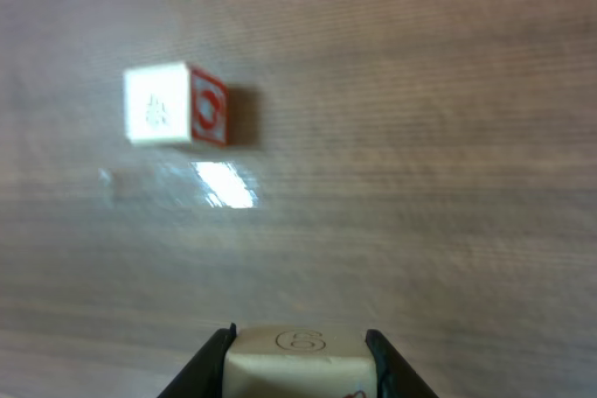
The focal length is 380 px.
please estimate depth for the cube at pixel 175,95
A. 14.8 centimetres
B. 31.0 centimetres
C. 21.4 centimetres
A
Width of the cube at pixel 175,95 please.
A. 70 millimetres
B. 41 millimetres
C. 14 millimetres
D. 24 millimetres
B
